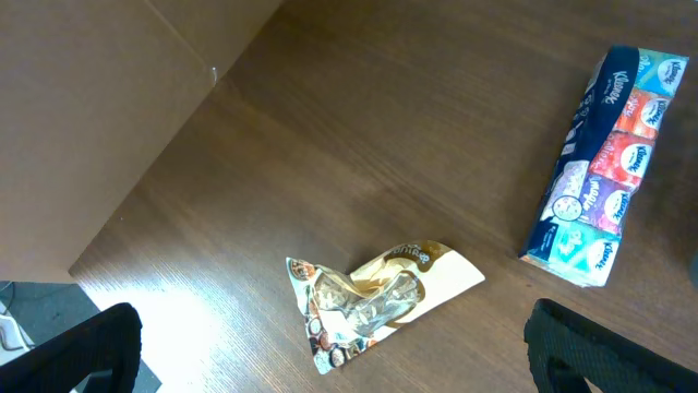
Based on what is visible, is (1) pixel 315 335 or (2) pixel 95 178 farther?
(2) pixel 95 178

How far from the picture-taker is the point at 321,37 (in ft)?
1.877

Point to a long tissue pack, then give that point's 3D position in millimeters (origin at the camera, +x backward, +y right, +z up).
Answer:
[600, 164], at (-365, 260, 35)

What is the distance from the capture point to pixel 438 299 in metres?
0.399

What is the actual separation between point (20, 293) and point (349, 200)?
1.998 metres

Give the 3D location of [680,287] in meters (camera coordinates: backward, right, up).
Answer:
(-0.368, 0.346, -0.094)

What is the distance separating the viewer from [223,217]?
517 millimetres

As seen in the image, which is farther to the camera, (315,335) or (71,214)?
(71,214)

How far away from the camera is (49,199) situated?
46.7 cm

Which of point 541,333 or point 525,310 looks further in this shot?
point 525,310

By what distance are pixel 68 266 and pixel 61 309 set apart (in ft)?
4.583

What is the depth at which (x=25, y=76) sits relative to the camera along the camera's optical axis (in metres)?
0.378

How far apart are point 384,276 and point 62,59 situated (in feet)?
1.436

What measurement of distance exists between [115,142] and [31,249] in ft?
0.605

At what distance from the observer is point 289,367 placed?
43.4 centimetres

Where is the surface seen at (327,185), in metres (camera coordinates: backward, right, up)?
(-0.493, -0.031, 0.017)

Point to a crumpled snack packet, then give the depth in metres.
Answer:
(375, 300), 0.391 metres

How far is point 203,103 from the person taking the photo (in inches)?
23.13

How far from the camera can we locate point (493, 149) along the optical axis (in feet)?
1.494
